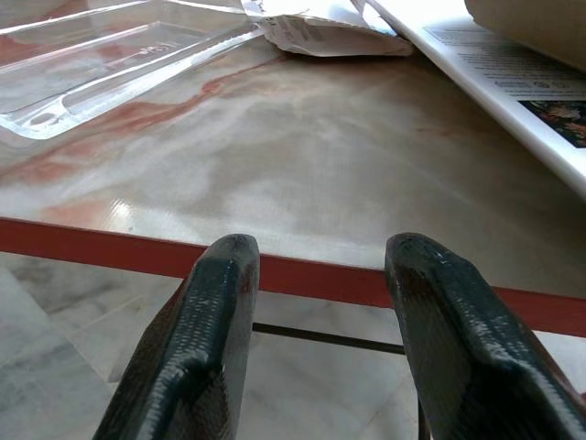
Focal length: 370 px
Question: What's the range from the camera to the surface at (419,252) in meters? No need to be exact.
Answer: approximately 0.08 m

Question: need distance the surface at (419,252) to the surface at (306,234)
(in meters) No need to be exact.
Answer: approximately 0.04 m

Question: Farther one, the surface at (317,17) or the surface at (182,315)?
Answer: the surface at (317,17)

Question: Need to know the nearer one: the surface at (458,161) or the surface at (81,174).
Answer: the surface at (81,174)

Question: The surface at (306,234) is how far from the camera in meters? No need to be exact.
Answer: approximately 0.12 m

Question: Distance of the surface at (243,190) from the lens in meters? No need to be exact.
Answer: approximately 0.13 m

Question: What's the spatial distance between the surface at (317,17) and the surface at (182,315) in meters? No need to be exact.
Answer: approximately 0.20 m

